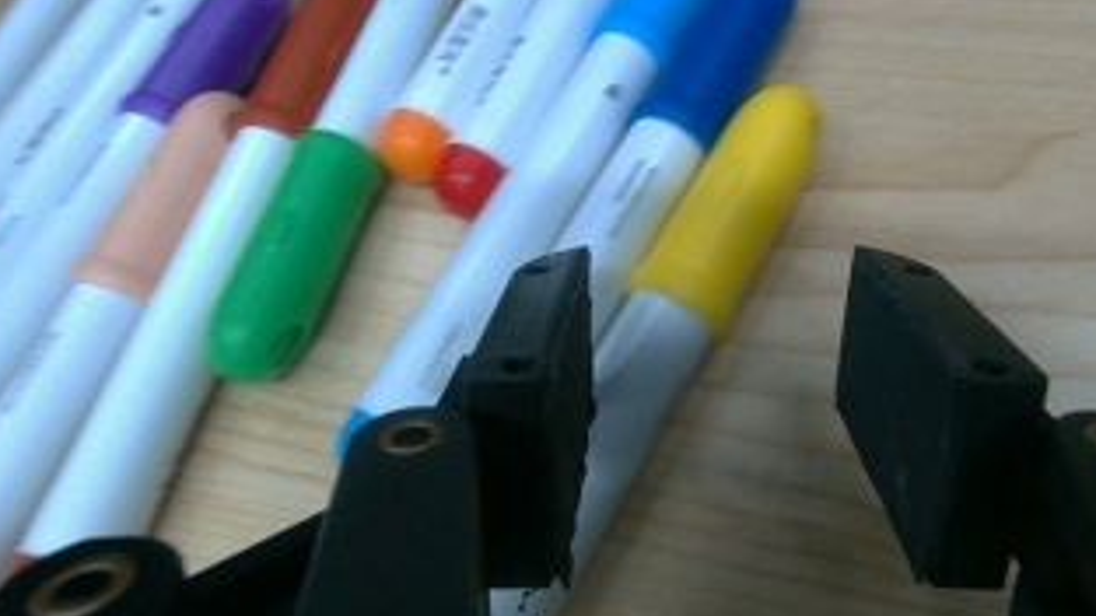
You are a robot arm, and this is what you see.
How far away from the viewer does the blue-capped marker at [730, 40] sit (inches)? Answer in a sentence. Measured from the camera, the blue-capped marker at [730, 40] is 5.6 inches away.
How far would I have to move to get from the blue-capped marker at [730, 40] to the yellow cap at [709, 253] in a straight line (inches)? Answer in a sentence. As the crow flies, the blue-capped marker at [730, 40] to the yellow cap at [709, 253] is 1.8 inches.
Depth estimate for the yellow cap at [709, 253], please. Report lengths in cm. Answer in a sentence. Along the camera's viewing axis, the yellow cap at [709, 253] is 11.9 centimetres out.
